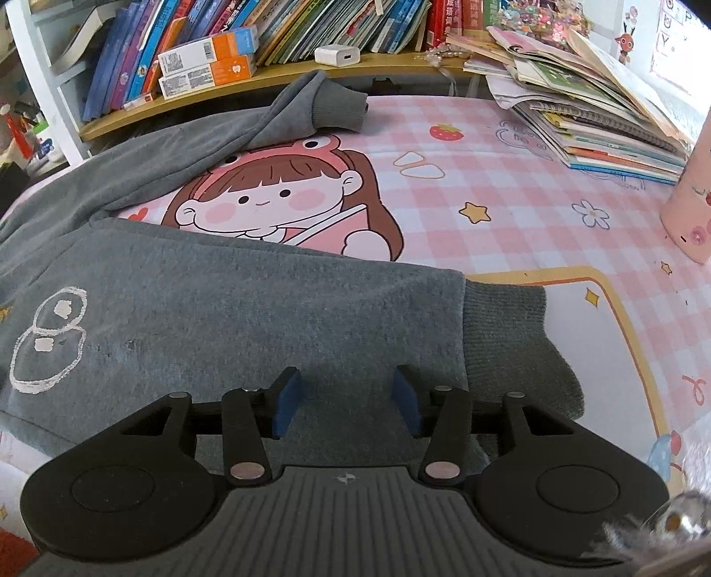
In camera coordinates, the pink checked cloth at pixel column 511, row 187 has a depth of 26.2 centimetres.
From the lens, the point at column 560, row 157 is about 29.1 centimetres away.
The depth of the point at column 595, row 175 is 27.6 centimetres.
